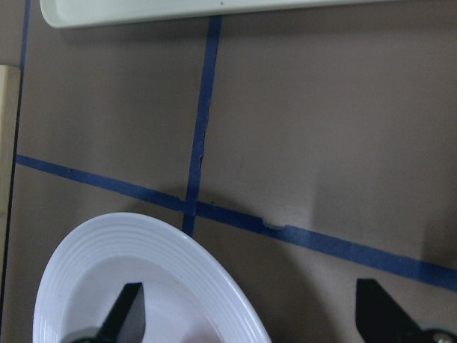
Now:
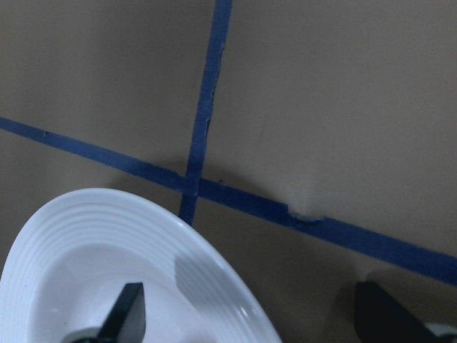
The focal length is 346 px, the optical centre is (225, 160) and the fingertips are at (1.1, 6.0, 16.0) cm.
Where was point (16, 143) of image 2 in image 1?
[43, 179]
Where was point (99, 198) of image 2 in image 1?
[119, 220]
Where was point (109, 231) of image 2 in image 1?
[128, 245]
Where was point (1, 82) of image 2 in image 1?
[29, 128]
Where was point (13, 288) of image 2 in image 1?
[48, 299]
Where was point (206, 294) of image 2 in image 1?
[205, 289]
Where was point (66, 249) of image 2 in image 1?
[93, 262]
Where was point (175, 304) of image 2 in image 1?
[183, 302]
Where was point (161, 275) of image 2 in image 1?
[171, 277]
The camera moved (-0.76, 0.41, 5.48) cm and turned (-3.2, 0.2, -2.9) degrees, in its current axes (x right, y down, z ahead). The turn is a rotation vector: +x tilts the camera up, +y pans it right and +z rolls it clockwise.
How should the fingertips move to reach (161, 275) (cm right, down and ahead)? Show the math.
Same point in image 1: (171, 277)
Lens distortion: small
Corrected for the turn = (171, 277) rotated by (3.2, -0.2, 2.9) degrees = (165, 253)
Disparity in y = 253 − 275 = -22 px
Pixels from centre = 253 − 160 = 93 px
Depth = (focal length × move down − pixels from centre × move ahead) / disparity = (346 × 0.41 − 93 × 5.48) / (-22) = (141.86 − 509.64) / (-22) = -367.78 / (-22) = 16.7 cm
Right of the camera = (x − centre x) × depth / focal length = (161 − 225) × 16.7 / 346 = -3.1 cm
Down from the camera = (y − centre y) × depth / focal length = (275 − 160) × 16.7 / 346 = 5.6 cm
From the fingertips = (right, down, depth) − fingertips = (-3.1, 5.6, 16.7) − (1.1, 6.0, 16.0) = (-4.2, -0.4, 0.7) cm
Is that point where the fingertips would close? maybe
